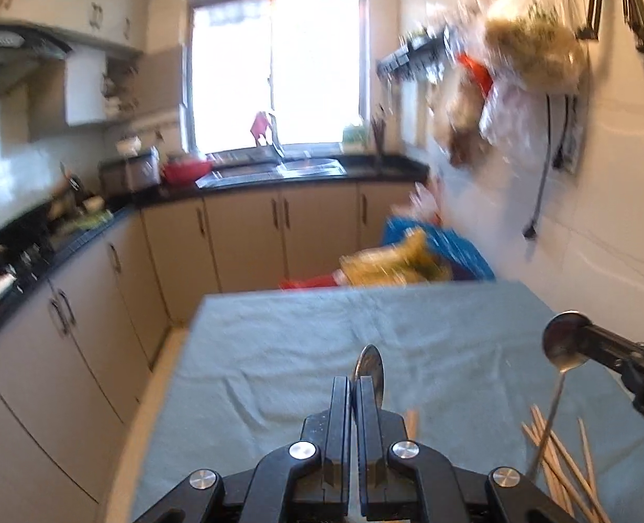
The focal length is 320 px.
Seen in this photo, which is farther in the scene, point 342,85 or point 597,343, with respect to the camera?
point 342,85

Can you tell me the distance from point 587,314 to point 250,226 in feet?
4.627

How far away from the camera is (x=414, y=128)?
1.508 meters

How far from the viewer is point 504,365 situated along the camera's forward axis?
0.416m

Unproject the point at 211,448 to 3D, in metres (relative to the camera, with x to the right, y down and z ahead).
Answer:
(-0.135, 0.213, 0.314)

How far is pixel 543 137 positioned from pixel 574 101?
13.4 cm

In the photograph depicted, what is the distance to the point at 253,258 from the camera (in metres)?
1.614

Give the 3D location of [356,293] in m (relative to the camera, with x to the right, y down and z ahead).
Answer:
(0.068, 0.063, 0.624)

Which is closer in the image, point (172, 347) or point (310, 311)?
point (310, 311)

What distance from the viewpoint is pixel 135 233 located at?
1.402m

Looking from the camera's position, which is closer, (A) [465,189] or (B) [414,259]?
(B) [414,259]

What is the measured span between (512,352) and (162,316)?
1.725m

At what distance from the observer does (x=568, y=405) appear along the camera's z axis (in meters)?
0.320

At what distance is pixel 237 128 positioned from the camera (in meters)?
1.978

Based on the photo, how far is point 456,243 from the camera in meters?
0.992

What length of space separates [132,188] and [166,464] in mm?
1424

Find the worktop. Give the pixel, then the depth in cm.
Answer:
(278, 350), 48.0 cm

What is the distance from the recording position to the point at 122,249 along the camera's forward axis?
1.265m
